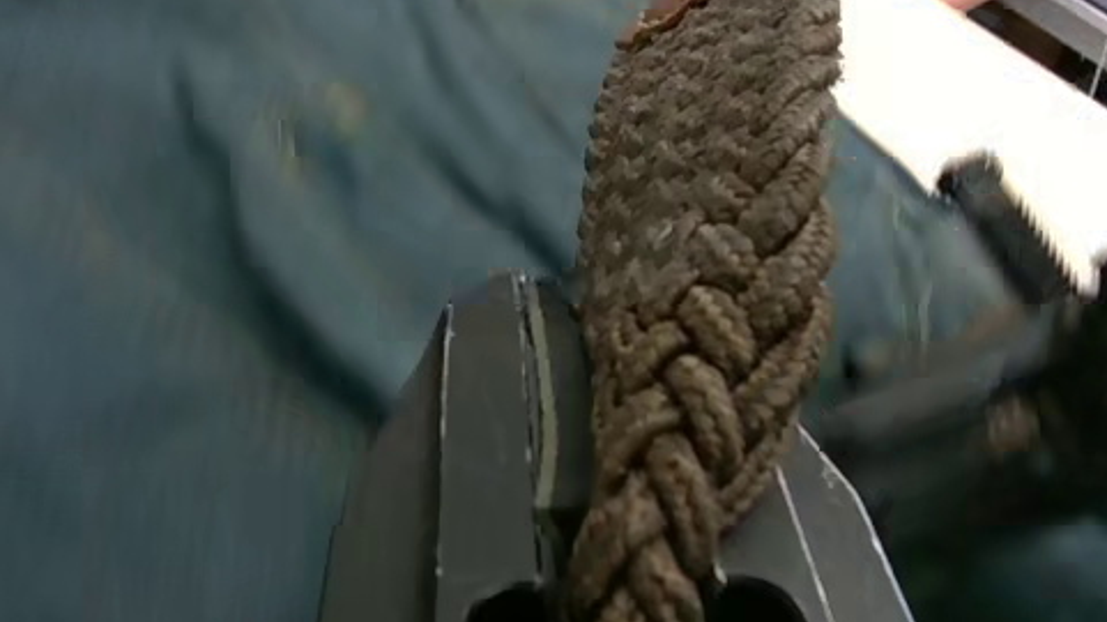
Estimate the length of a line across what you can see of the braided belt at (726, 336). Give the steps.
Actual span ≈ 1.8 cm
Edges: (584, 325), (825, 345)
Span in pixels = sqrt((825 - 584)^2 + (345 - 325)^2) = 242 px
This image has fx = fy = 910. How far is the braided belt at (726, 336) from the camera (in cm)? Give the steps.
Distance = focal length * actual span / span in pixels = 910 * 1.8 / 242 = 6.8 cm
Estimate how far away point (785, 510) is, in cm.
6.3
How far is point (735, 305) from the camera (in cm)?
6.3
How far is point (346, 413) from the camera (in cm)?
18.4
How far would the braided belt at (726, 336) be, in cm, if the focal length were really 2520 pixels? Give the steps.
Distance = focal length * actual span / span in pixels = 2520 * 1.8 / 242 = 18.7 cm
